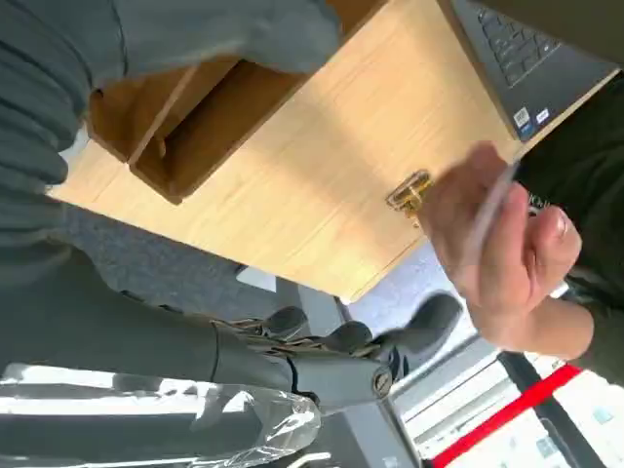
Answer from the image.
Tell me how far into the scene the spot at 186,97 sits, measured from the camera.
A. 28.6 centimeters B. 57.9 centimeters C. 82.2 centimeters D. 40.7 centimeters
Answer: A
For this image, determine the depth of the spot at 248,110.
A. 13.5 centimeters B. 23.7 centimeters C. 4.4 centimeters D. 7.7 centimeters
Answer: B
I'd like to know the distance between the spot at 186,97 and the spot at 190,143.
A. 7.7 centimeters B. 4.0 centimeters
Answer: B
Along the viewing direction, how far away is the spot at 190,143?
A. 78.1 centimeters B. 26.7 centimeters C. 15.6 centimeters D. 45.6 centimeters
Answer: B
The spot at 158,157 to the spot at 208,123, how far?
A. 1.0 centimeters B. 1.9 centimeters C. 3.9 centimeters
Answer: C
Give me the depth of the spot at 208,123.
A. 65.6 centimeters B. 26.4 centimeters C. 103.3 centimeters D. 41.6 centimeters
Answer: B
